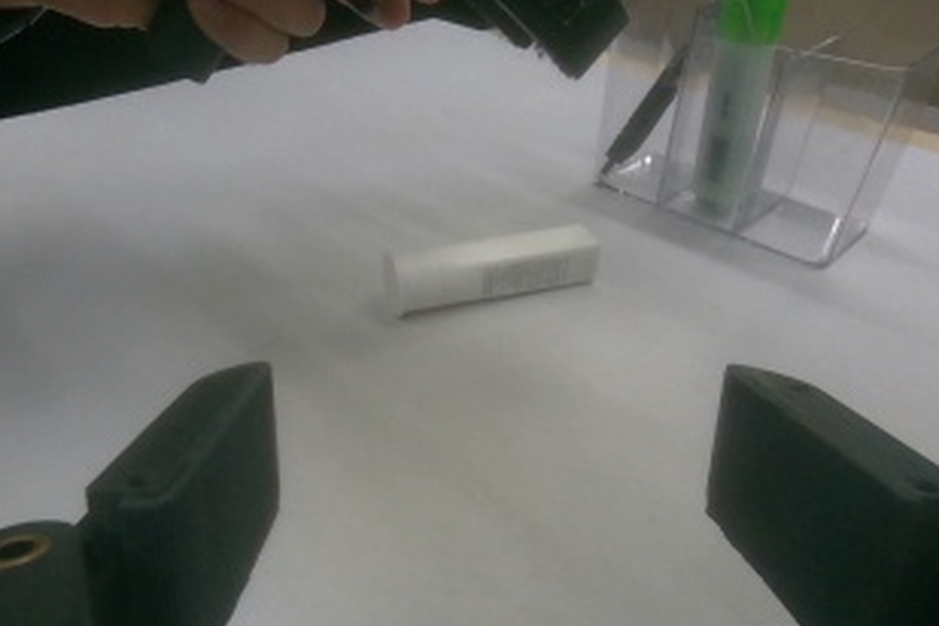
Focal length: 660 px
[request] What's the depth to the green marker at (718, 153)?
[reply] 300 mm
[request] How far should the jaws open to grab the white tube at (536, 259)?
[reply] 22 mm
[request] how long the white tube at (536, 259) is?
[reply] 90 mm
